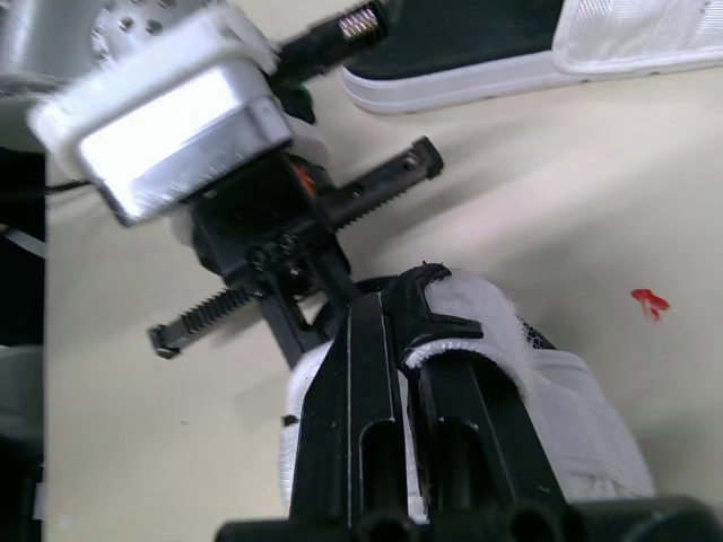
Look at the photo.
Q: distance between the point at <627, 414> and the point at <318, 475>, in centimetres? My estimate is 13.8 centimeters.
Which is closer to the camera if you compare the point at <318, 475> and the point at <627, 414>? The point at <318, 475> is closest.
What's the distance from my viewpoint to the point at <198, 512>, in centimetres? Around 16.3 centimeters.
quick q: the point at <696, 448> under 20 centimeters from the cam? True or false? true
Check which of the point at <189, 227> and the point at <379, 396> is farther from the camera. The point at <189, 227>, it's more distant.
